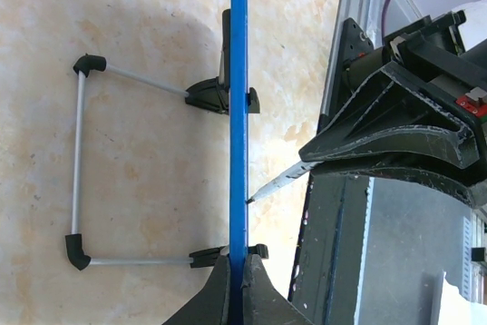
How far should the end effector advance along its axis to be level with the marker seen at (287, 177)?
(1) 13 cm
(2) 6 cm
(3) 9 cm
1

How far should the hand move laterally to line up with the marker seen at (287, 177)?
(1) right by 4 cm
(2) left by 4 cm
1

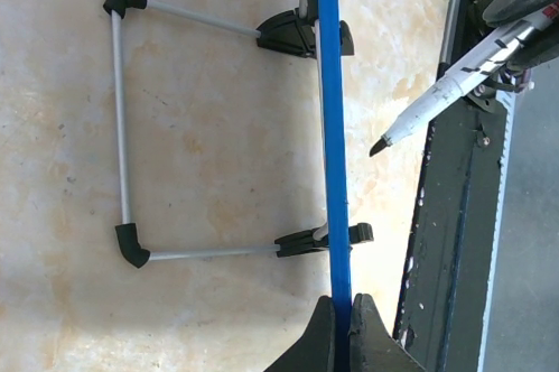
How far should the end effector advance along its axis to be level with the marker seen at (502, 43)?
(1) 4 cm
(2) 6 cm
2

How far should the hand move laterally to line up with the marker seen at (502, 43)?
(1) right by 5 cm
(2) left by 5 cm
1

